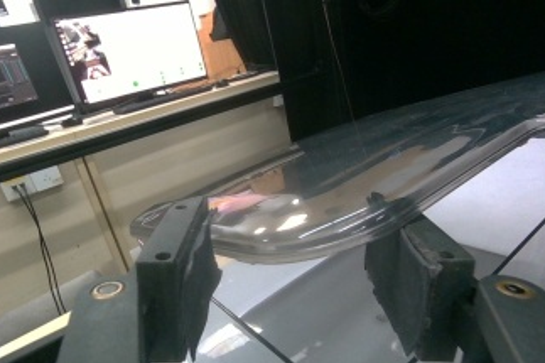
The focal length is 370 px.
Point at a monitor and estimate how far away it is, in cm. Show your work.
Position in the image: (130, 51)
Edge pixels: (64, 67), (195, 34)
Size in pixels = sqrt((195 - 64)^2 + (67 - 34)^2) = 135 px
Physical size: about 59.2 cm
Distance from the camera = focal length * physical size / size in pixels = 370 * 59.2 / 135 = 162.3 cm
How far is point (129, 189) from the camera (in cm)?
139.7
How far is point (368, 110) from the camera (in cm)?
145.7
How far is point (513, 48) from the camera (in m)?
1.035
